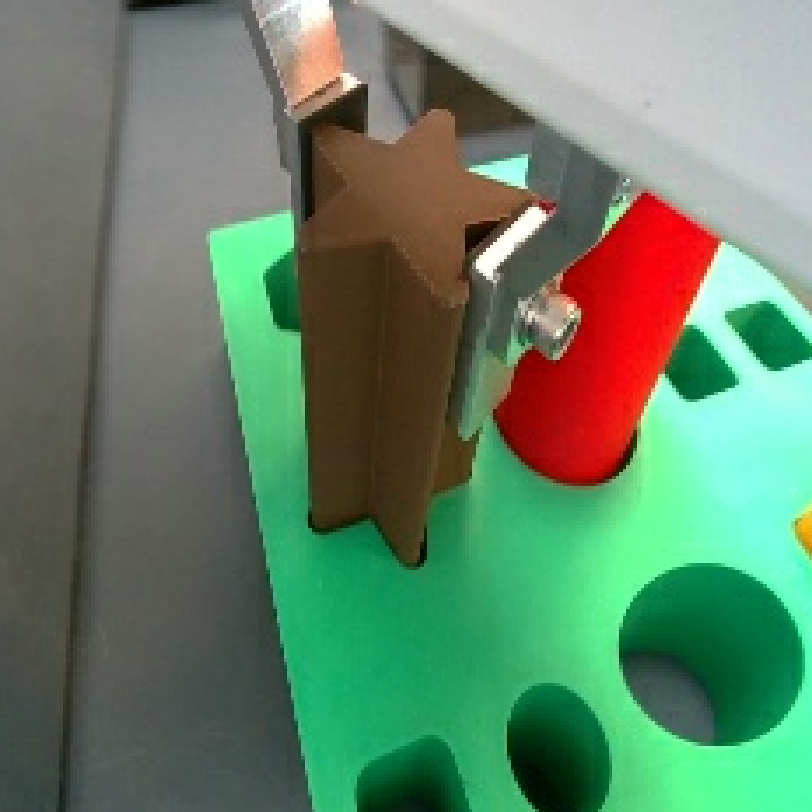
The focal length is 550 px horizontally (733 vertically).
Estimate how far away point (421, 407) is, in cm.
13.0
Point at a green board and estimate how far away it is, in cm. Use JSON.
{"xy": [481, 684], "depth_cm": 15.1}
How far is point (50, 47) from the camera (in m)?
0.349
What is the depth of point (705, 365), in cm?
21.9
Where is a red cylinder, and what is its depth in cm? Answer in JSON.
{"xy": [575, 418], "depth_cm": 16.6}
